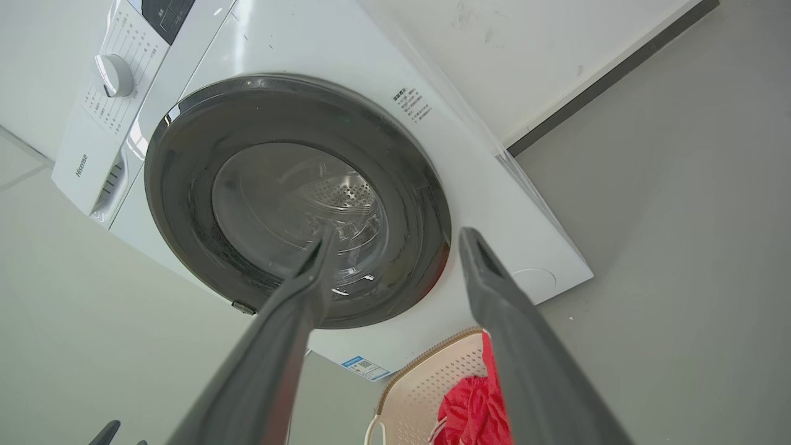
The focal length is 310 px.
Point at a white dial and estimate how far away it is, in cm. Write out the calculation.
Location: (115, 76)
Opposite edges: (109, 54), (123, 96)
Size in pixels = sqrt((123 - 109)^2 + (96 - 54)^2) = 44 px
Actual size ≈ 5.5 cm
Depth = focal length * actual size / size in pixels = 310 * 5.5 / 44 = 38.8 cm
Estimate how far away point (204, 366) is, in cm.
119.8
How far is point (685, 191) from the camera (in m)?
0.563
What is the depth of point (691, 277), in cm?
47.6
